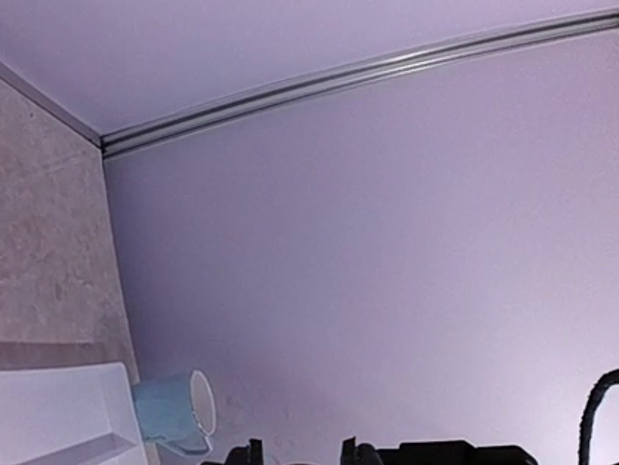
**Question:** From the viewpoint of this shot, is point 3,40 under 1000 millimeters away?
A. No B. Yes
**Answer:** B

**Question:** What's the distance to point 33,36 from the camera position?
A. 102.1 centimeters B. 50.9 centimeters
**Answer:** B

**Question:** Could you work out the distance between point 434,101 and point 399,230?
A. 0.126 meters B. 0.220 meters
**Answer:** B

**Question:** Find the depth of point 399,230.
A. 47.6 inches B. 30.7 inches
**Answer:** B

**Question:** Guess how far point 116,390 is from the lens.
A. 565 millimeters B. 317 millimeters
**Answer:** A

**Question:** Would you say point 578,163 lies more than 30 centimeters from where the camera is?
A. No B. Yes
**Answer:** B

